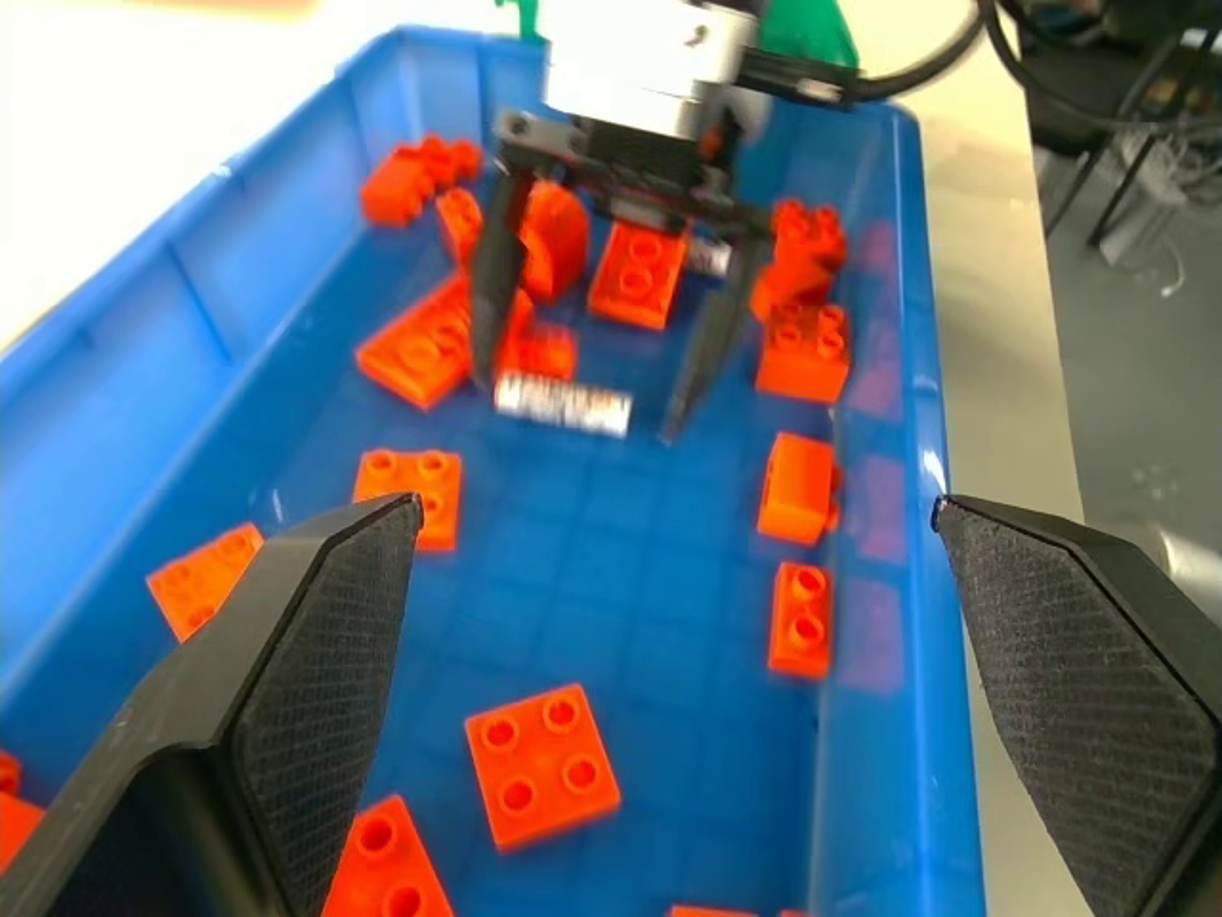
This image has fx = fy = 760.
open gripper how much for the orange brick at (545, 774)?
29 mm
What's the range from the camera to the orange brick at (545, 774)?
172 mm
